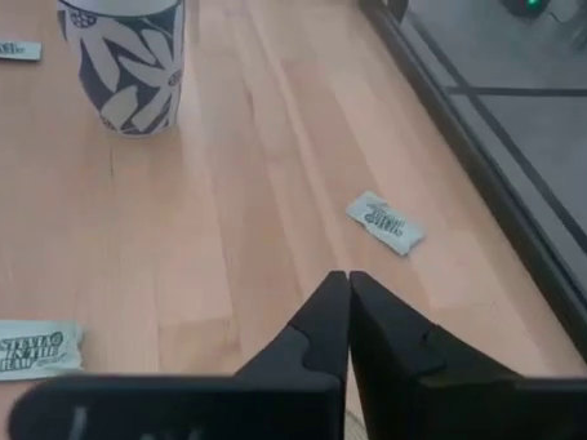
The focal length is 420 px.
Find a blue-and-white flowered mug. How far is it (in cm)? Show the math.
Location: (121, 32)
Edges: (79, 68), (182, 68)
Size in the image = 182 - 79 = 103 px
Real size ≈ 7.1 cm
Distance = focal length · real size / size in the image = 420 · 7.1 / 103 = 29.0 cm
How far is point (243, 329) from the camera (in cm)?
26.4
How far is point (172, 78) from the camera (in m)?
0.315
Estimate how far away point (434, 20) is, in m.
2.848
